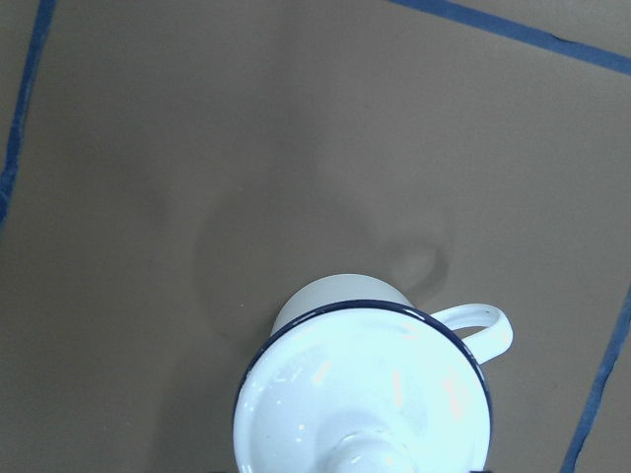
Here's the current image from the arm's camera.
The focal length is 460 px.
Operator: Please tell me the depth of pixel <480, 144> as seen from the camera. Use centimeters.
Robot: About 27.8 centimeters
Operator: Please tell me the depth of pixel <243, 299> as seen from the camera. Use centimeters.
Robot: About 28.6 centimeters
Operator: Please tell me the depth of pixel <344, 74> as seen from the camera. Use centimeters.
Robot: About 27.3 centimeters
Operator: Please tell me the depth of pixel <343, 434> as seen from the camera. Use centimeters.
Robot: About 17.6 centimeters
